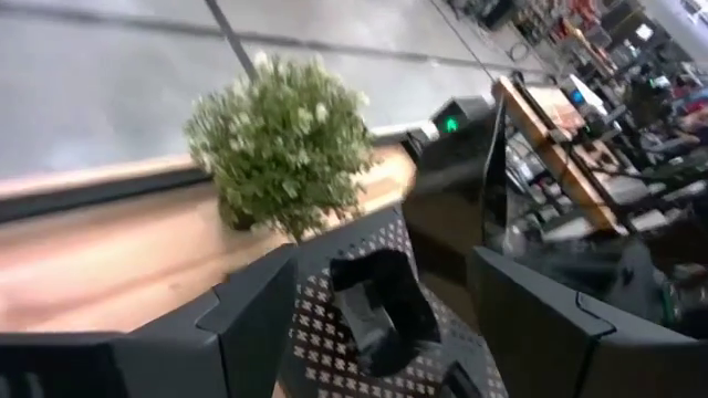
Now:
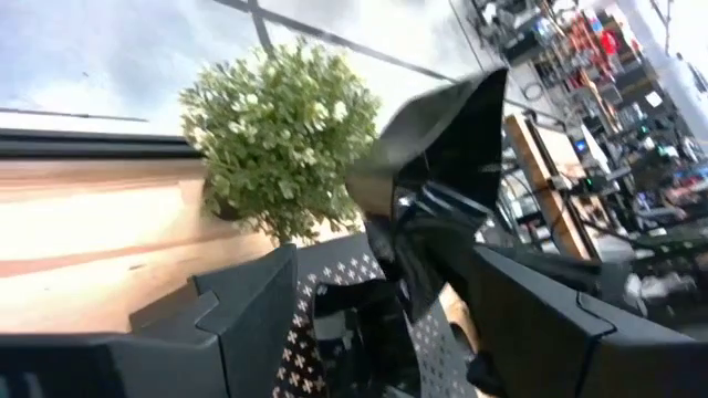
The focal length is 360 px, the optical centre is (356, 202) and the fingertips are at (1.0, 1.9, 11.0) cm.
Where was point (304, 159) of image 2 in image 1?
[300, 160]
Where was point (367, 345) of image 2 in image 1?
[389, 309]
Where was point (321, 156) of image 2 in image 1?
[313, 154]
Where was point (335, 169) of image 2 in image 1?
[328, 163]
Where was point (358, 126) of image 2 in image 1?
[341, 121]
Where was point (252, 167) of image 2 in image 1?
[257, 176]
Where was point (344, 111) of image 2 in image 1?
[325, 111]
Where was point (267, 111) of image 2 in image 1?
[259, 126]
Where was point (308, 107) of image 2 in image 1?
[293, 115]
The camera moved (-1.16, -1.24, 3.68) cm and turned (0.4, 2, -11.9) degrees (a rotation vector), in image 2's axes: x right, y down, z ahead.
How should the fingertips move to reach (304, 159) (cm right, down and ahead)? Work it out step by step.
In image 1: (300, 160)
Lens distortion: small
With the camera's turn undone = (300, 160) rotated by (-0.4, -2, 11.9) degrees = (297, 150)
Shift in y = 150 - 159 = -9 px, too small to triangulate
Depth by eye ≈ 25.6 cm
Right of the camera = (x - centre x) · depth / focal length = (304 - 356) · 25.6 / 360 = -3.7 cm
Down from the camera = (y - centre y) · depth / focal length = (159 - 202) · 25.6 / 360 = -3.1 cm
From the fingertips = (right, down, depth) - fingertips = (-3.7, -3.1, 25.6) - (1.0, 1.9, 11.0) = (-4.7, -5.0, 14.6) cm
Between the fingers? no
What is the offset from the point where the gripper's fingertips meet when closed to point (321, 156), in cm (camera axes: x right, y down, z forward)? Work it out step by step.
In image 1: (313, 154)
Lens distortion: small
With the camera's turn undone = (313, 154) rotated by (-0.4, -2, 11.9) degrees = (311, 147)
Shift in x = 311 - 321 = -10 px
Pixels from centre = 311 - 356 = -45 px
Depth = (focal length · move right - pixels from centre · move ahead) / shift = (360 · (-1.16) - (-45) · 3.68) / (-10) = (-417.6 - (-165.6)) / (-10) = -252 / (-10) = 25.2 cm
Right of the camera = (x - centre x) · depth / focal length = (321 - 356) · 25.2 / 360 = -2.5 cm
Down from the camera = (y - centre y) · depth / focal length = (156 - 202) · 25.2 / 360 = -3.2 cm
From the fingertips = (right, down, depth) - fingertips = (-2.5, -3.2, 25.2) - (1.0, 1.9, 11.0) = (-3.5, -5.1, 14.2) cm
Between the fingers? no
